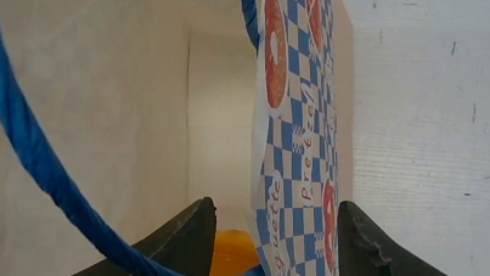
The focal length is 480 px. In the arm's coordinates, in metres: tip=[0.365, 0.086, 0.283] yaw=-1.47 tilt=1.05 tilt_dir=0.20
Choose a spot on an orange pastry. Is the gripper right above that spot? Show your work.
Orange pastry: pixel (230, 258)
Going straight down, the gripper lands at: (274, 212)
Gap right in the image ≈ -0.082 m
Gap up in the image ≈ -0.026 m
Image right, in the arm's axes = (cos(yaw), sin(yaw)) = (cos(-1.47), sin(-1.47)) = (0.101, -0.995)
Image up, in the arm's axes = (-sin(yaw), cos(yaw)) = (0.995, 0.101)
Move = gap right × image right + gap up × image up = -0.082 × (0.101, -0.995) + (-0.026) × (0.995, 0.101) = (-0.034, 0.079) m
Goal = tip + move = (0.365, 0.086) + (-0.034, 0.079) = (0.331, 0.165) m
Distance to move = √((-0.034)² + 0.079²) = 0.086 m
Lined up (within 0.02 m)? 0.086 ≥ 0.02, so no
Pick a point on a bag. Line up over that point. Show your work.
Bag: pixel (157, 106)
Going straight down, the gripper lands at: (274, 212)
Gap right in the image ≈ -0.129 m
Gap up in the image ≈ 0.087 m
Image right, in the arm's axes = (cos(yaw), sin(yaw)) = (cos(-1.47), sin(-1.47)) = (0.101, -0.995)
Image up, in the arm's axes = (-sin(yaw), cos(yaw)) = (0.995, 0.101)
Move = gap right × image right + gap up × image up = -0.129 × (0.101, -0.995) + 0.087 × (0.995, 0.101) = (0.074, 0.137) m
Goal = tip + move = (0.365, 0.086) + (0.074, 0.137) = (0.439, 0.223) m
Distance to move = √(0.074² + 0.137²) = 0.156 m
Lined up already (within 0.02 m)? 0.156 ≥ 0.02, so no
